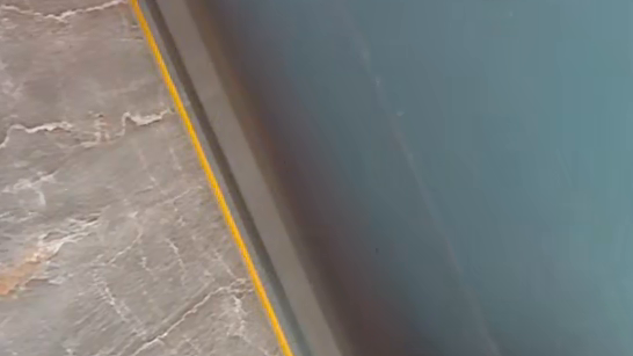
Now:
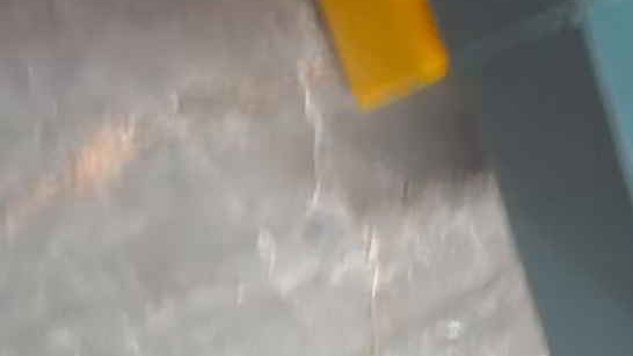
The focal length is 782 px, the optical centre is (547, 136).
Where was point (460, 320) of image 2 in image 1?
out of view
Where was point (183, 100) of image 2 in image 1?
out of view
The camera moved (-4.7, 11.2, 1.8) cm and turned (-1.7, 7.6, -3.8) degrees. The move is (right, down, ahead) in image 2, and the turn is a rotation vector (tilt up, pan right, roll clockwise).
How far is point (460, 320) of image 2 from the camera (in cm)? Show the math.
Match in image 1: out of view, so can't triangulate
Depth by eye ≈ 27.7 cm
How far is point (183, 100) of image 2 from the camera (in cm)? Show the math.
Match in image 1: out of view, so can't triangulate
Depth by eye ≈ 23.9 cm
